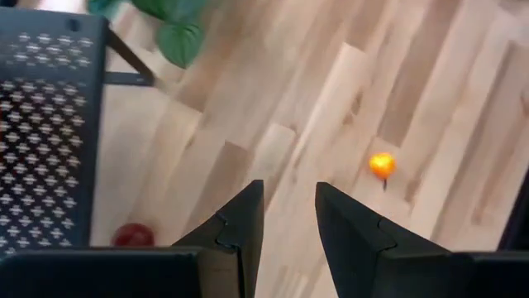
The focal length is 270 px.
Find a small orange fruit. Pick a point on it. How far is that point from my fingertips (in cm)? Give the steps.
Where the fingertips would meet: pixel (291, 198), depth: about 11.0 cm
Small orange fruit: pixel (383, 161), depth: about 34.1 cm
Forward = object depth - fingertip depth = 34.1 - 11.0 = 23.1 cm
Right of the fingertips: about 13.9 cm
Down from the fingertips: about -0.7 cm
Straight-line distance = sqrt(forward^2 + right^2 + down^2) = sqrt(23.1^2 + 13.9^2 + (-0.7)^2) = 27.0 cm
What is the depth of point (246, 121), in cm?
35.7
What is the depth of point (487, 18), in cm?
38.8
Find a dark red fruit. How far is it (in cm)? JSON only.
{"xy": [135, 234], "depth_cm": 31.2}
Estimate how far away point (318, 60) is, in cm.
36.7
